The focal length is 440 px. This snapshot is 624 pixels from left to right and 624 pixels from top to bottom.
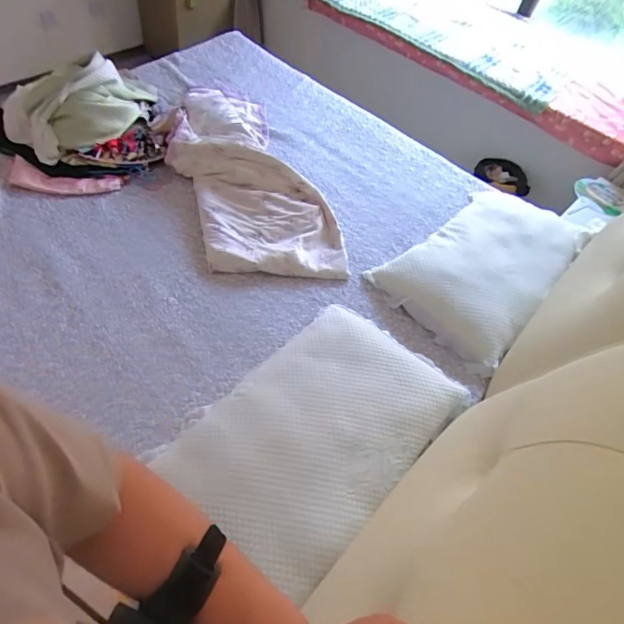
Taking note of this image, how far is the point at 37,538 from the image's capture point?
279 mm

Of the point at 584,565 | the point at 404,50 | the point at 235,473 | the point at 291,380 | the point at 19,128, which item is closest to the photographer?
the point at 584,565

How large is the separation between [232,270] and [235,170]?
365 millimetres

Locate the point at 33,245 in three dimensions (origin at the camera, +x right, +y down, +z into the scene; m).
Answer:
(-0.822, -0.197, 1.261)

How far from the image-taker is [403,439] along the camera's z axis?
3.327ft

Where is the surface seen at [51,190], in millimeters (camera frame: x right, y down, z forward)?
(-843, -391, 1379)

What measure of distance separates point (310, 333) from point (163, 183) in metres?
0.79

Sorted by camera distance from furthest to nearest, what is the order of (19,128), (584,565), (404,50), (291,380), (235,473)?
(404,50), (19,128), (291,380), (235,473), (584,565)

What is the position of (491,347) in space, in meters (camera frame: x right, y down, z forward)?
(0.475, 0.093, 1.214)

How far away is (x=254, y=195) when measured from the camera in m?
1.42

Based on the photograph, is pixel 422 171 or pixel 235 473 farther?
pixel 422 171

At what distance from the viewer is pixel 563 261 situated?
1.36 meters

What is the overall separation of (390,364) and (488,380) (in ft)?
0.94

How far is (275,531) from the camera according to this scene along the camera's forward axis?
0.87m

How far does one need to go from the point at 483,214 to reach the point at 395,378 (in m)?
0.72

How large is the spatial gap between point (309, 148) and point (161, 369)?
101.7 cm

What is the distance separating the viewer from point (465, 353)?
1.23m

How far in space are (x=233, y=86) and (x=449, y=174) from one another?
977 mm

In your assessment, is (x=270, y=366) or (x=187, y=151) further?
(x=187, y=151)

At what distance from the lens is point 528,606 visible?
1.824ft

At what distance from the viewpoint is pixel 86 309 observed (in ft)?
3.83

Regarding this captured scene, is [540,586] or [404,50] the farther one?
[404,50]

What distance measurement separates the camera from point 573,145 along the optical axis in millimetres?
1944
